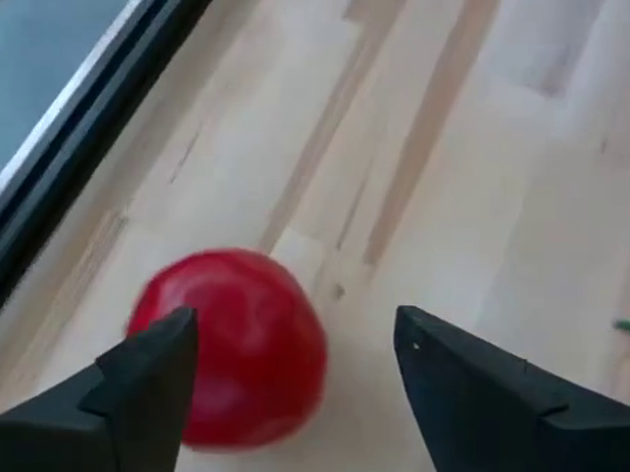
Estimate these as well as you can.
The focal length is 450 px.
Q1. How far across, left or right, is the red tomato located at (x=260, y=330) from the jaws, in cm?
A1. 1.0 cm left.

Q2. In the end effector's frame, what's the up/down move from the current aim to the red tomato, in cm?
A2. 1.0 cm down.

Q3. Forward gap along the gripper's pointing direction between gripper tips and the red tomato, in cm?
A3. 1.7 cm.

